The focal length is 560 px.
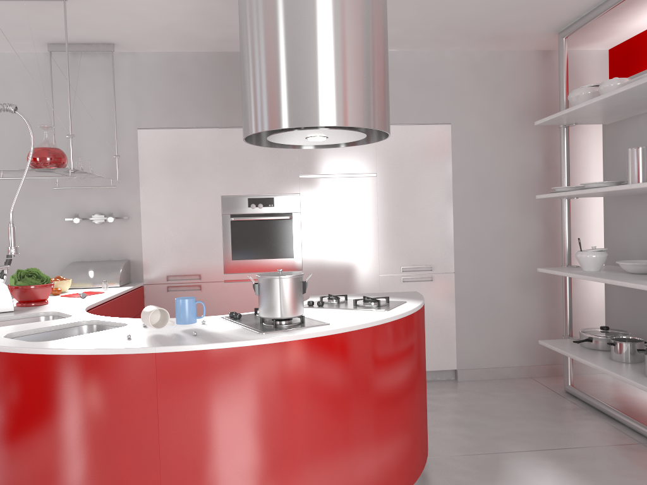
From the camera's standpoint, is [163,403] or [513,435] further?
[513,435]

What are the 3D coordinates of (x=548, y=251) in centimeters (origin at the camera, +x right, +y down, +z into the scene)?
(180, 7, 448)

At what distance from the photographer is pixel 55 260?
416cm

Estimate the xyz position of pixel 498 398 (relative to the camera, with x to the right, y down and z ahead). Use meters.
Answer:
(1.25, 1.11, 3.99)

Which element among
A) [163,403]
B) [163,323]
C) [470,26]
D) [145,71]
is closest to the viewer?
[163,403]

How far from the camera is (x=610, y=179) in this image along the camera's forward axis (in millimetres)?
4010

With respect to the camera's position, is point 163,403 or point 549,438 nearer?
point 163,403

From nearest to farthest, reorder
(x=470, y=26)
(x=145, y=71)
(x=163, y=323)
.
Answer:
(x=163, y=323) < (x=470, y=26) < (x=145, y=71)

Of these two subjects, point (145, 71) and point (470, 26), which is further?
point (145, 71)

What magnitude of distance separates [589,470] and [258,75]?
2478 millimetres

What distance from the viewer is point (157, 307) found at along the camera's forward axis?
6.88 ft

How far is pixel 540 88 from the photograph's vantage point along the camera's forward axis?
444 cm

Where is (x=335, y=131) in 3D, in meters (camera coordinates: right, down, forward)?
(0.05, -0.46, 2.32)

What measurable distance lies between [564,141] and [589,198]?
29.8 inches

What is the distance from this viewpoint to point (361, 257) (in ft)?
14.3

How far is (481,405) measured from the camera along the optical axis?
385 centimetres

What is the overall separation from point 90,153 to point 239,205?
1160mm

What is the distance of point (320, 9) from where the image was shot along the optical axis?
7.00 feet

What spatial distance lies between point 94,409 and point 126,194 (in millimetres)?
2579

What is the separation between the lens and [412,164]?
437cm

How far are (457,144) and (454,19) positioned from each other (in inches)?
39.5

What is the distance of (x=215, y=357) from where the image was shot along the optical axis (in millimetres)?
1914

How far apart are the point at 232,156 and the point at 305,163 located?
1.83 ft
